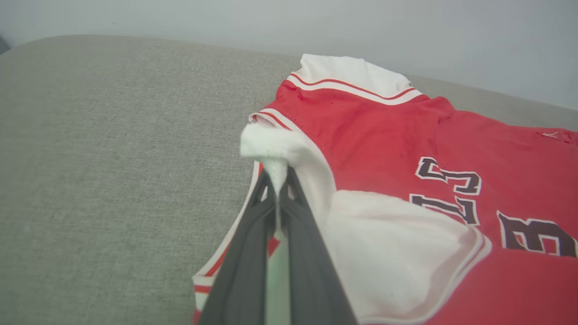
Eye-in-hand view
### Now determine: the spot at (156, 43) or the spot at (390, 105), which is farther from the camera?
the spot at (156, 43)

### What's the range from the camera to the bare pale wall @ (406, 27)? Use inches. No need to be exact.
18 inches

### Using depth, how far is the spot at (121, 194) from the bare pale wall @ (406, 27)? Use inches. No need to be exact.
21 inches

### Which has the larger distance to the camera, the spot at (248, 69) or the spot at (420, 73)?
the spot at (420, 73)

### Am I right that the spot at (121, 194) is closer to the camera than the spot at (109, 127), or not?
yes

